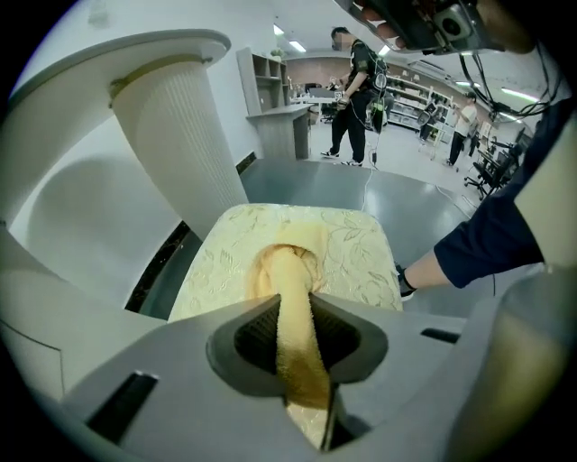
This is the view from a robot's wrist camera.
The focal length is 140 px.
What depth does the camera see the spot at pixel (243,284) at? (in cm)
12.7 cm
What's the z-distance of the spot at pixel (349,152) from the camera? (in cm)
195.5 cm
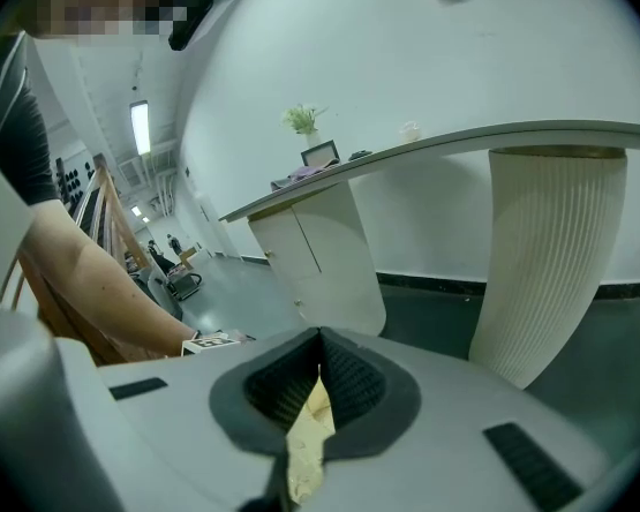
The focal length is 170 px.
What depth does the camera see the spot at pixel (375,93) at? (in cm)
50.9 cm
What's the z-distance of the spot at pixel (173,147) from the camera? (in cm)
220.5 cm
